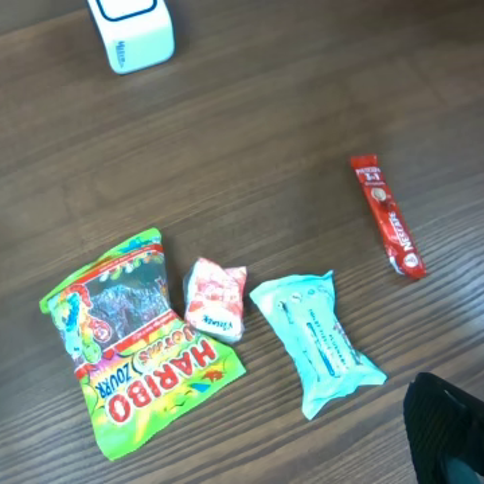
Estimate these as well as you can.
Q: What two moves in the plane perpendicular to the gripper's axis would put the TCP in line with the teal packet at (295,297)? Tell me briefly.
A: Move 3.8 in to the right and 5.9 in down.
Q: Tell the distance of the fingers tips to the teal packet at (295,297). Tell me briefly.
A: I estimate 12.7 in.
